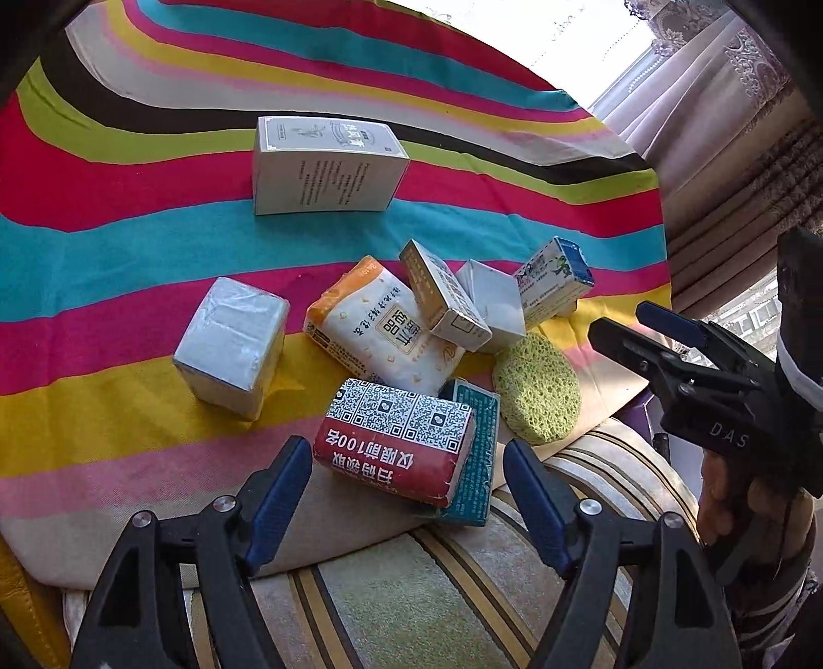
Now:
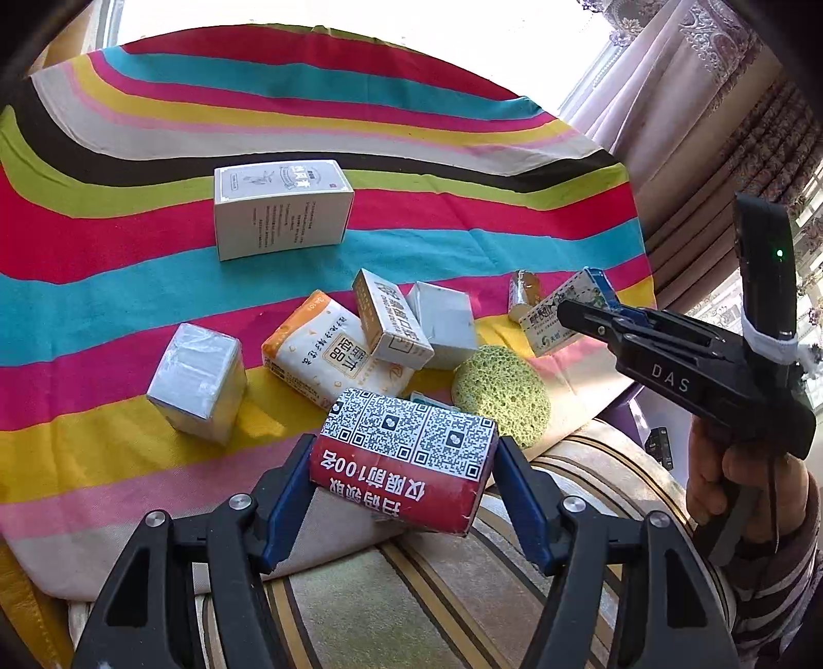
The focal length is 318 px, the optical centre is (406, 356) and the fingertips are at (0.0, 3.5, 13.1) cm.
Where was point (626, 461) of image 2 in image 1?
[644, 460]
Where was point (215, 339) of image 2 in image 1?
[261, 298]
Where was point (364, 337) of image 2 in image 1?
[419, 312]
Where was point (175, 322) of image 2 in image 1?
[205, 276]
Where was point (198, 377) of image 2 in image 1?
[238, 340]
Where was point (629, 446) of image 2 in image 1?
[645, 446]
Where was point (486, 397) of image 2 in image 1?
[526, 385]
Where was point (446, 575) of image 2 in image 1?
[486, 565]
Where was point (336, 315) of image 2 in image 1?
[389, 284]
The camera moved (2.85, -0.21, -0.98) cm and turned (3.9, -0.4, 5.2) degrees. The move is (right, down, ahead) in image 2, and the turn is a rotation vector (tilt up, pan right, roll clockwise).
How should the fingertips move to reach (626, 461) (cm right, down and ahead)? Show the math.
In image 1: (644, 460)
Lens distortion: too large to triangulate
Depth ~ 18.7 cm
Right of the camera ~ 16.5 cm
Down from the camera ~ 7.9 cm
From the fingertips = (right, down, depth) - fingertips = (16.5, 7.9, 18.7) - (0.0, 3.5, 13.1) = (16.5, 4.4, 5.6) cm
Between the fingers? no
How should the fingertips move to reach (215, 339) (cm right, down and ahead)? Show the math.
In image 1: (261, 298)
Lens distortion: too large to triangulate
Depth ~ 12.4 cm
Right of the camera ~ -8.5 cm
Down from the camera ~ -0.7 cm
From the fingertips = (right, down, depth) - fingertips = (-8.5, -0.7, 12.4) - (0.0, 3.5, 13.1) = (-8.5, -4.2, -0.7) cm
Between the fingers? no
